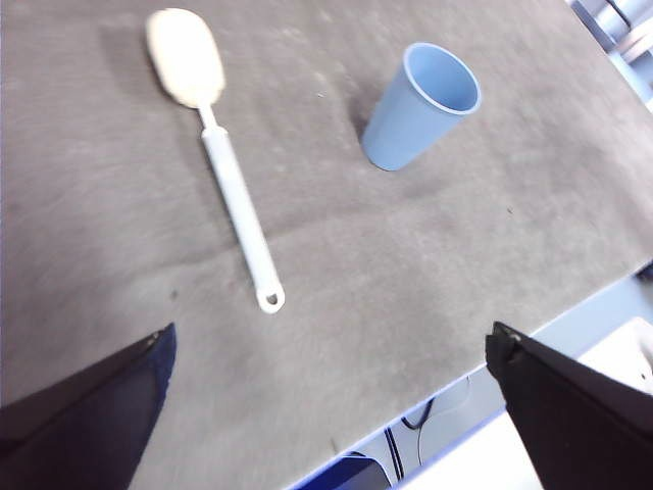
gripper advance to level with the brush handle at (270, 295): 20.9 centimetres
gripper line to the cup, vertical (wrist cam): up: 6.4 centimetres
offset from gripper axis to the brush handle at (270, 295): left: 4.9 centimetres / down: 9.1 centimetres
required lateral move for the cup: right
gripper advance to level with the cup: 34.5 centimetres
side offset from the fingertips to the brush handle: left: 4.9 centimetres
